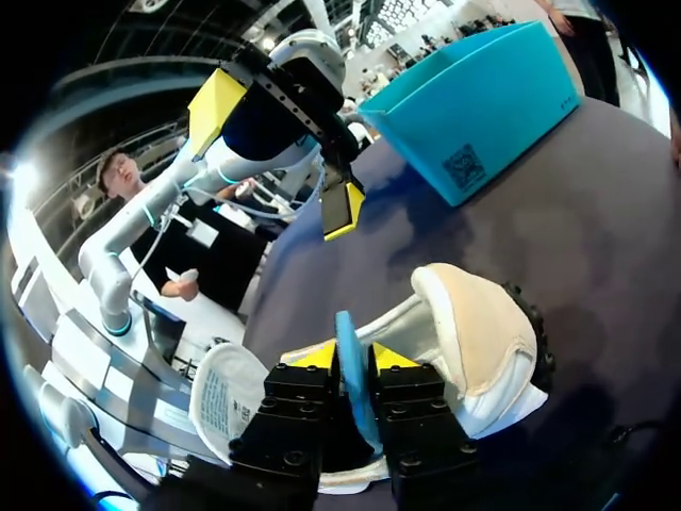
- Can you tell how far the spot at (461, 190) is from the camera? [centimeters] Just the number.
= 23.4
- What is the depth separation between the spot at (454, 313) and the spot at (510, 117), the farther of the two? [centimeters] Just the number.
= 10.8
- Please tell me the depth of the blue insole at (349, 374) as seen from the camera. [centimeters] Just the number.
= 8.8
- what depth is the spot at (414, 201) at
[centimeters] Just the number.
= 33.0
